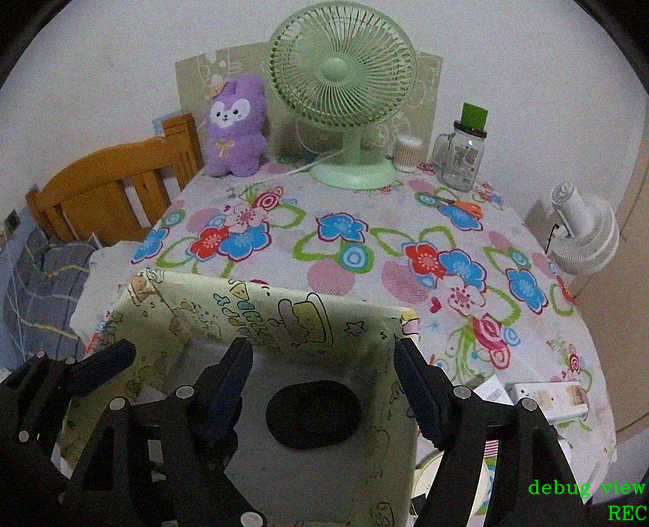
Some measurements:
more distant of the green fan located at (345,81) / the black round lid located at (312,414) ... The green fan
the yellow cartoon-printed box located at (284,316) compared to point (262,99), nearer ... The yellow cartoon-printed box located at (284,316)
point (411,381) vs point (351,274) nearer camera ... Point (411,381)
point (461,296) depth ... 26.1 cm
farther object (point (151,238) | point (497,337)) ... Point (151,238)
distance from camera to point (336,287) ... 27.2 cm
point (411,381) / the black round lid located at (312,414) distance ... 10.6 cm
